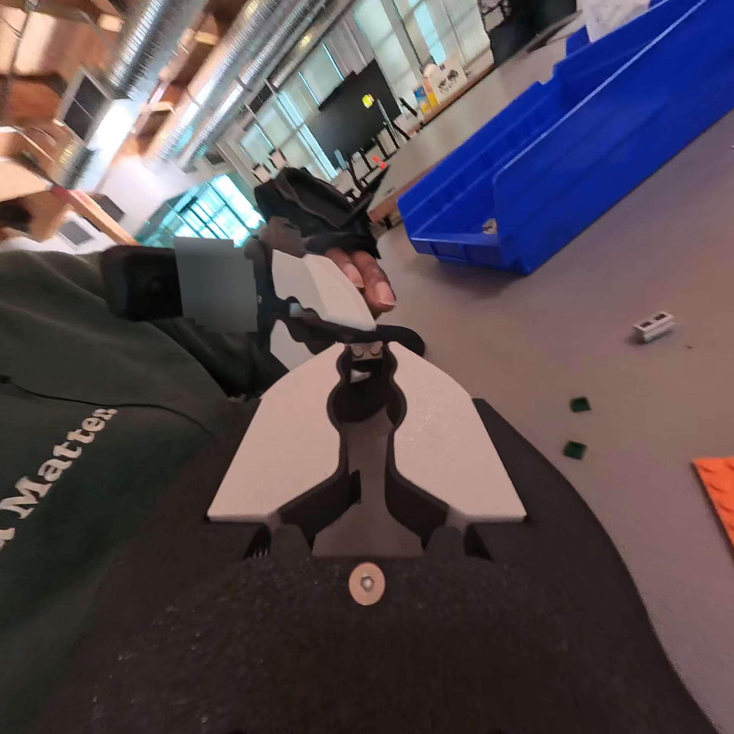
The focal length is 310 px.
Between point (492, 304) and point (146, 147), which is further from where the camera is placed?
point (146, 147)

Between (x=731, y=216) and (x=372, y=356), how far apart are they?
0.28 metres

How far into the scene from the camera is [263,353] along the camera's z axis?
22.9cm

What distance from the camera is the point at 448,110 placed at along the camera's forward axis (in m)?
1.36

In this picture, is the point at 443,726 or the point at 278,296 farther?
the point at 278,296

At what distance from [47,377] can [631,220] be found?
498mm

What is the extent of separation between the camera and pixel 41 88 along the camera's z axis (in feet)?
9.84

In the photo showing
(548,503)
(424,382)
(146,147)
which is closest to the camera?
(548,503)

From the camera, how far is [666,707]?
0.04 metres

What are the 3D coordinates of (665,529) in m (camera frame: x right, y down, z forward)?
(0.123, 0.067, 0.127)

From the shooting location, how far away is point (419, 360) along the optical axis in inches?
4.46

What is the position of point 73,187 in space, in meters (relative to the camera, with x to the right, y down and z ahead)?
(-3.467, -2.122, 3.634)

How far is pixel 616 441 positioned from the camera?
0.16 m

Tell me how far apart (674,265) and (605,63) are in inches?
13.34

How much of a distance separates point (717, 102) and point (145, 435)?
1.918 feet

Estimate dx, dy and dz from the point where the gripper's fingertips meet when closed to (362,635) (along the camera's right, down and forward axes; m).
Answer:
(-0.001, 0.047, -0.100)

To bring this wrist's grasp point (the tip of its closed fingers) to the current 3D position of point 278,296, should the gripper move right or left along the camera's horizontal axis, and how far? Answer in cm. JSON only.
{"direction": "left", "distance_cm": 5.5}

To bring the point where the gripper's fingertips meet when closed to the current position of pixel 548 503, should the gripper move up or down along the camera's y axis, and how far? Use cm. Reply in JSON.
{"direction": "down", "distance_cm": 3.8}

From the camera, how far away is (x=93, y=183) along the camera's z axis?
372.8cm

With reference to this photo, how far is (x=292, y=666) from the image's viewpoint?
0.135 ft

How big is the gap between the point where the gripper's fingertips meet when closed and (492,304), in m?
0.21

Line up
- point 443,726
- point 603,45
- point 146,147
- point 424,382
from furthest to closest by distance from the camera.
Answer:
point 146,147 → point 603,45 → point 424,382 → point 443,726

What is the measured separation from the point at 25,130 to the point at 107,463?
494.2cm

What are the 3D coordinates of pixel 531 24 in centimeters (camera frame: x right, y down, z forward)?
(83.7, -174.2, 156.6)

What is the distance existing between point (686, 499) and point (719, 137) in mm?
350

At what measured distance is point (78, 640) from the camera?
172mm
